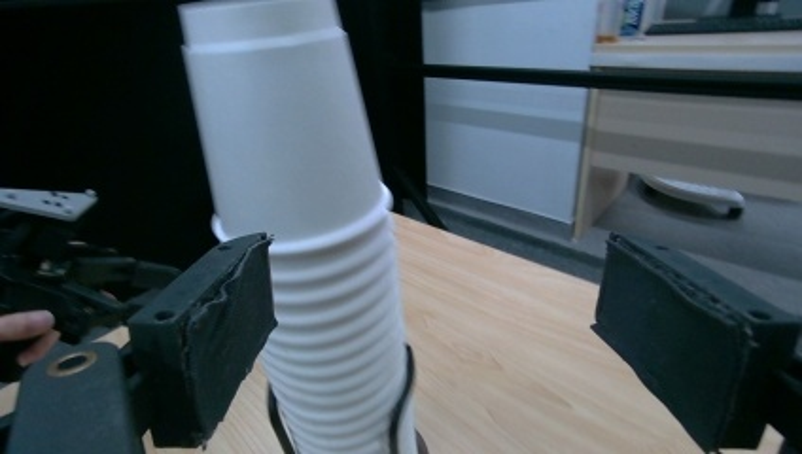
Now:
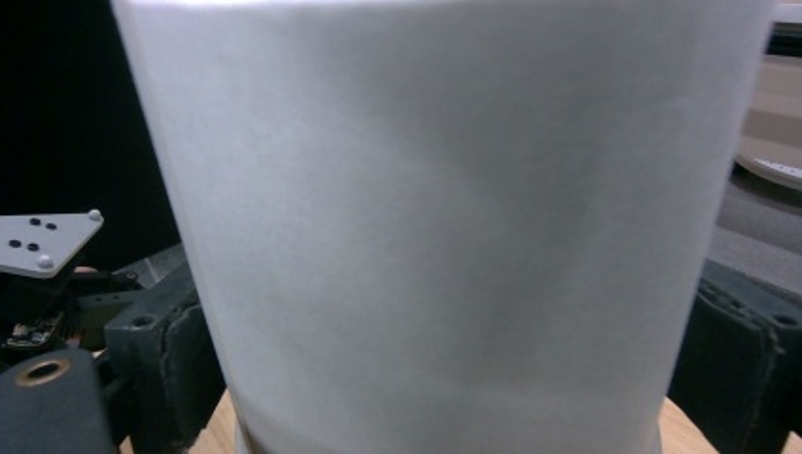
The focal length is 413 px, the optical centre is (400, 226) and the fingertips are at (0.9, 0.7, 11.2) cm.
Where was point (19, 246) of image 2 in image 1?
[50, 204]
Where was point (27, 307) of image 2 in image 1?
[53, 244]
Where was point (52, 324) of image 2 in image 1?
[66, 266]
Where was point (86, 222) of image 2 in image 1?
[84, 197]
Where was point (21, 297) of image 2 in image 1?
[51, 238]
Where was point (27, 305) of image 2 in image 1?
[54, 243]
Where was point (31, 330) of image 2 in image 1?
[54, 266]
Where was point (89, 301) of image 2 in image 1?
[86, 260]
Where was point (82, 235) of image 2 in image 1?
[84, 204]
